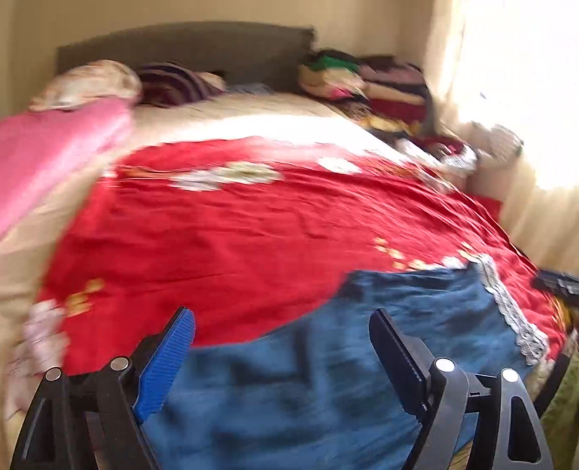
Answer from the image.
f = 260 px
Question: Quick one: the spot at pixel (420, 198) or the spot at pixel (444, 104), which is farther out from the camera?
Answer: The spot at pixel (444, 104).

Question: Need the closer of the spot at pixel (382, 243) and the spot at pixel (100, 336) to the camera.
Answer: The spot at pixel (100, 336).

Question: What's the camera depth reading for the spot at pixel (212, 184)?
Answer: 443 mm.

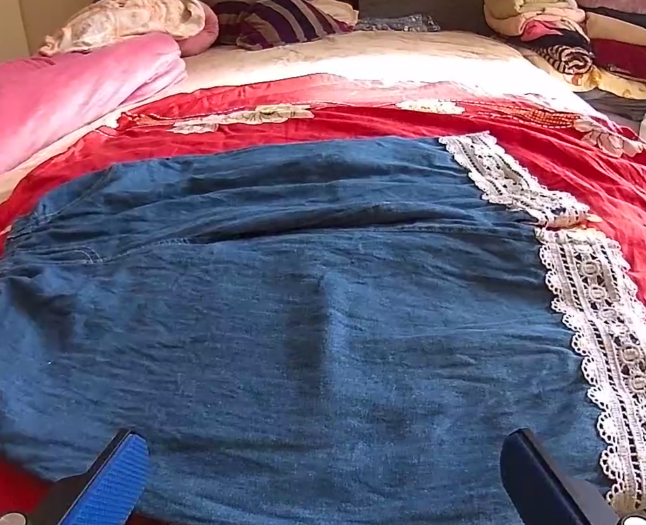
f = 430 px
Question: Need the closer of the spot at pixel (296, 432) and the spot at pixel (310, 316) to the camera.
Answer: The spot at pixel (296, 432).

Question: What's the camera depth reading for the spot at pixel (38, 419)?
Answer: 191 mm.

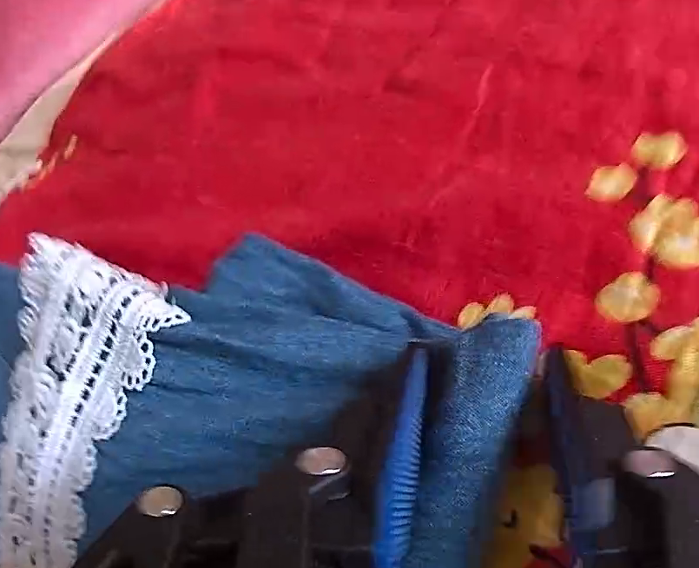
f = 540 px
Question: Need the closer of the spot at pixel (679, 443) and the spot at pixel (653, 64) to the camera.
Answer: The spot at pixel (679, 443).

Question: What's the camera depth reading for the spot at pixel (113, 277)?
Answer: 152 mm.

